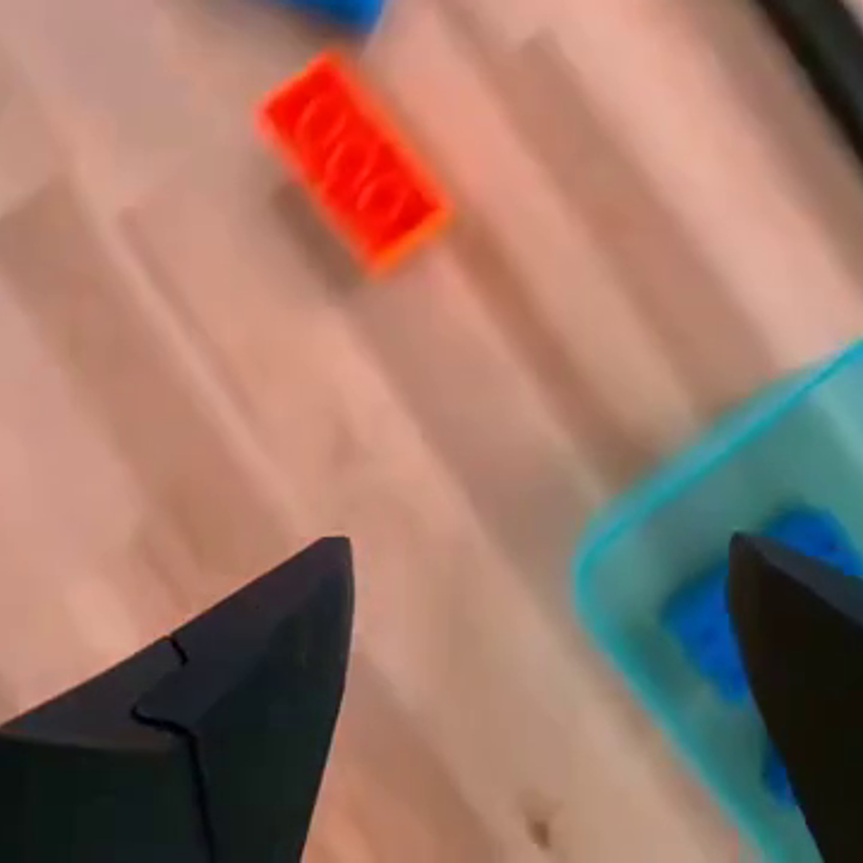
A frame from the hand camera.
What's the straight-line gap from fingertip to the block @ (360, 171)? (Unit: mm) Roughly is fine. around 188 mm
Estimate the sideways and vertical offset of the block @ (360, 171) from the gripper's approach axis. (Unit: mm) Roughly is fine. left: 49 mm, up: 47 mm
